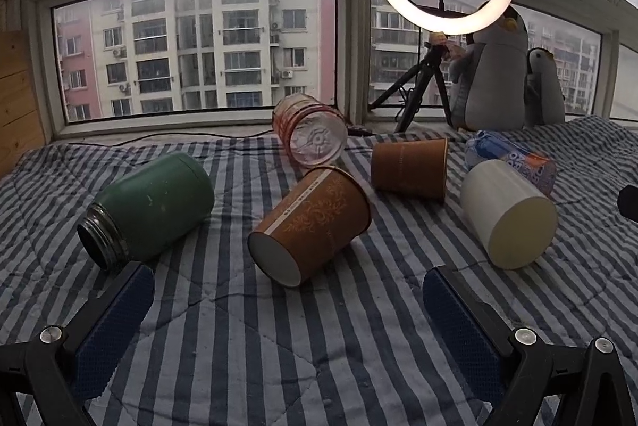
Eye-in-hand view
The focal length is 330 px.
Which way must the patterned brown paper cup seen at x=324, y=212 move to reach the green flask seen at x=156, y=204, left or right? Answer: Left
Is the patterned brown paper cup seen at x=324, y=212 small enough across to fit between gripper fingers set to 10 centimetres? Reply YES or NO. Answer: YES
